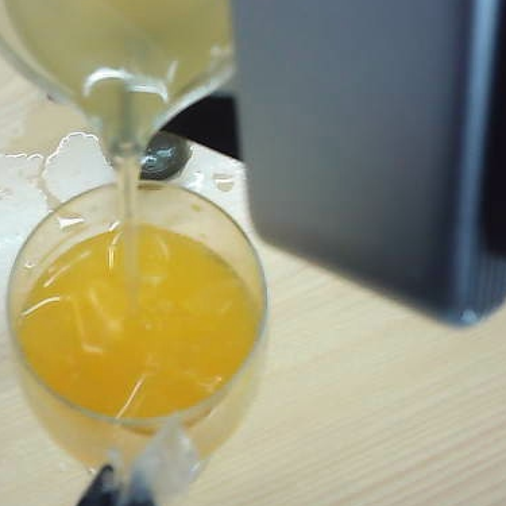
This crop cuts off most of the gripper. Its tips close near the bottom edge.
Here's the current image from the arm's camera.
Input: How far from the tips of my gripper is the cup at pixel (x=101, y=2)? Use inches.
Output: 3.7 in.
